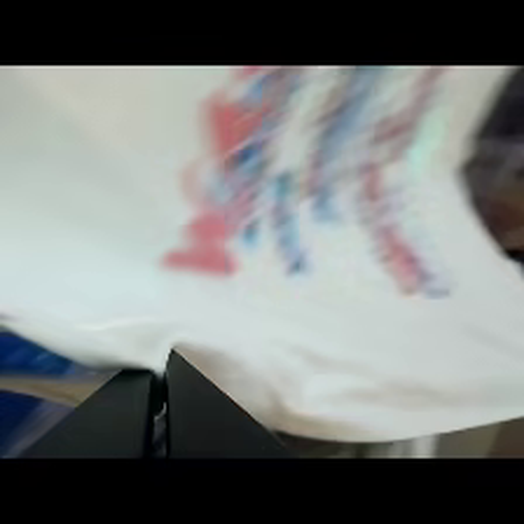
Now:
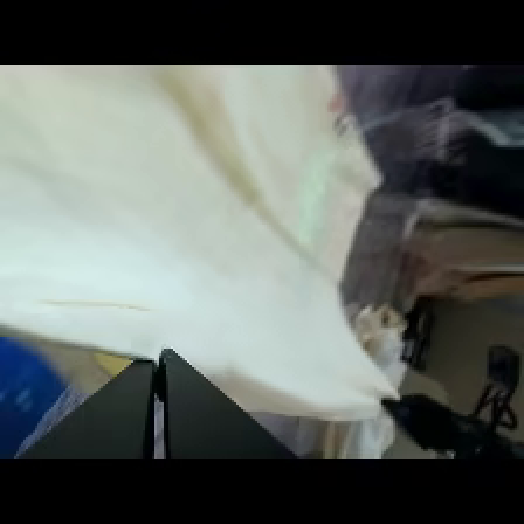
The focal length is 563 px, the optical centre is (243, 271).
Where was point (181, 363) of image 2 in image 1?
on the gripper
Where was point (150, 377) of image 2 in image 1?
on the gripper
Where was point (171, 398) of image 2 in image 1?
on the gripper
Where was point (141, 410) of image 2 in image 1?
on the gripper
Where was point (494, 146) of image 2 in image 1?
out of view
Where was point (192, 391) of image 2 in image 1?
on the gripper
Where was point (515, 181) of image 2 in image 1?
out of view
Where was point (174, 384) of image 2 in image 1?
on the gripper
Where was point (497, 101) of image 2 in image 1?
out of view
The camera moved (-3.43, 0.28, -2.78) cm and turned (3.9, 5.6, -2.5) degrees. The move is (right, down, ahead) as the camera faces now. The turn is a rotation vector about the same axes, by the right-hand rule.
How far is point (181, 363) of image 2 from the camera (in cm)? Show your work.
In image 1: it moves with the camera, so can't triangulate
Estimated depth ≈ 14.7 cm
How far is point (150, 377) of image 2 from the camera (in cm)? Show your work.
In image 1: it moves with the camera, so can't triangulate
Estimated depth ≈ 13.9 cm
